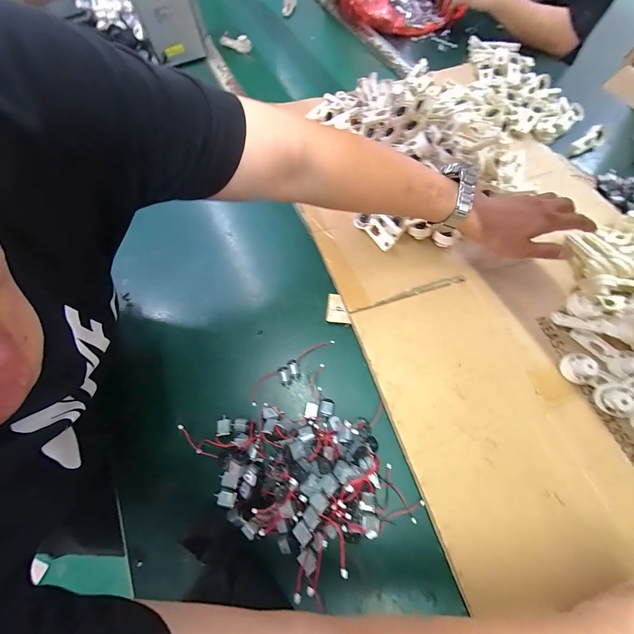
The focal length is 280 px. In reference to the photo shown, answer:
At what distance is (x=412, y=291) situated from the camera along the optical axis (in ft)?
1.408

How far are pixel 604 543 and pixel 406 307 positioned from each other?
0.341 meters

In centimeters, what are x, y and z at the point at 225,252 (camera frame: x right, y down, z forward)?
(-16.8, -11.8, 50.8)

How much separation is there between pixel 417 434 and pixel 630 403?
0.862 ft

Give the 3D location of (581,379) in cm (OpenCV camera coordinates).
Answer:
(35.5, 8.4, 37.4)

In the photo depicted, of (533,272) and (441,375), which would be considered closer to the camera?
(441,375)

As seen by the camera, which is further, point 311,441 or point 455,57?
point 455,57

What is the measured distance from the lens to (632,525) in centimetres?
31.5

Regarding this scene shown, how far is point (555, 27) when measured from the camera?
75.2cm

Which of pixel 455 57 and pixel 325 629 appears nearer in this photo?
pixel 325 629

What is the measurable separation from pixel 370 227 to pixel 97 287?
1.274ft

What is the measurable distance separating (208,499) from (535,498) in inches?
15.75

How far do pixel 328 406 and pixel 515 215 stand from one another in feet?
1.154

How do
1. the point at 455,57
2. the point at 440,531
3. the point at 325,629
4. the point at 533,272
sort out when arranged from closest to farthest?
1. the point at 325,629
2. the point at 440,531
3. the point at 533,272
4. the point at 455,57

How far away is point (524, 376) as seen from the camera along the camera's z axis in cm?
38.4

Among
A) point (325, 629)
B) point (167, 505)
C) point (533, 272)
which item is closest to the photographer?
point (325, 629)

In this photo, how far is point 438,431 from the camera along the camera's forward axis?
355 millimetres

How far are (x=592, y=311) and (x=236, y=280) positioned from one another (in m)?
0.549

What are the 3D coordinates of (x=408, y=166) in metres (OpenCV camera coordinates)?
(0.105, -0.172, 0.317)

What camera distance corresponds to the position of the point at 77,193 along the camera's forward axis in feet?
0.756

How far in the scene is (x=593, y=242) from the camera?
1.475ft

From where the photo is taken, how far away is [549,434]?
35.7 centimetres

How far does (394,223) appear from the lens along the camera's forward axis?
470 mm
